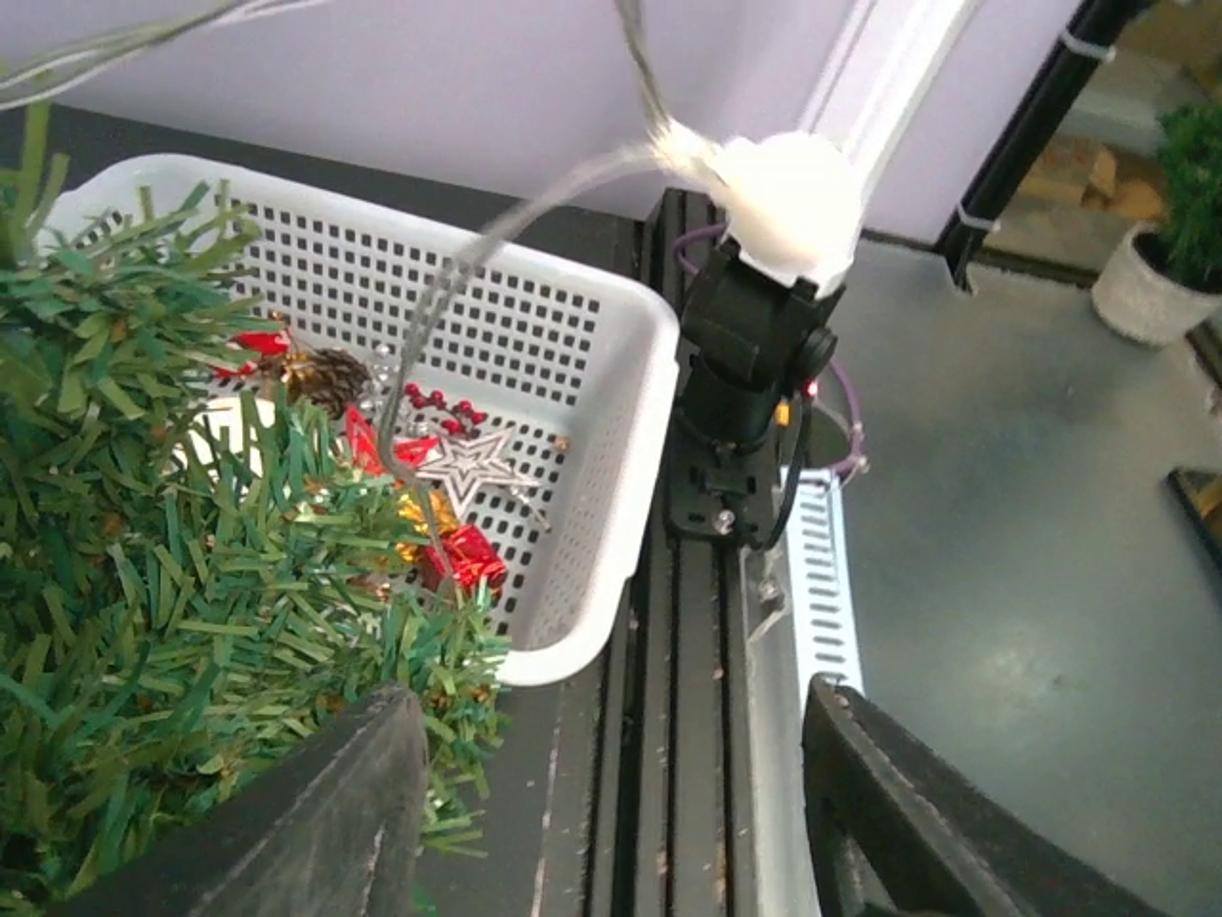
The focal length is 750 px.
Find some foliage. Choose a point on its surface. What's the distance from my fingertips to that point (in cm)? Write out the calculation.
Where the fingertips would meet: pixel (618, 722), depth ~ 9.6 cm
Foliage: pixel (1190, 157), depth ~ 62.2 cm
Ahead = object depth - fingertip depth = 62.2 - 9.6 = 52.6 cm
Right of the fingertips ~ 48.4 cm
Down from the fingertips ~ -29.0 cm
Straight-line distance = sqrt(ahead**2 + right**2 + down**2) = sqrt(52.6**2 + 48.4**2 + (-29.0)**2) = 77.1 cm
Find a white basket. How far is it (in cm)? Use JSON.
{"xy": [558, 344], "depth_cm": 47.9}
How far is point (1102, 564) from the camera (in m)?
0.53
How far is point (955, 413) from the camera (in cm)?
60.0
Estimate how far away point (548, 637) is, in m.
0.35
